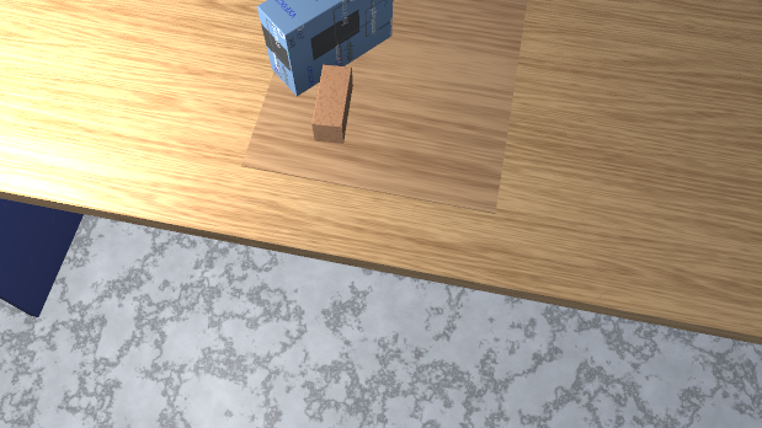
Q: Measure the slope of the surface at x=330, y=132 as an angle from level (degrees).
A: 89
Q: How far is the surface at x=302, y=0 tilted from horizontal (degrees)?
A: 0
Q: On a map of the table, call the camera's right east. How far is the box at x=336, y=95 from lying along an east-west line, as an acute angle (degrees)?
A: 83
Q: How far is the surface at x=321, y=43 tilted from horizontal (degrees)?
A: 90
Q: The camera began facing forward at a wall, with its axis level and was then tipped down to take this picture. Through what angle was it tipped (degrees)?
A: 65
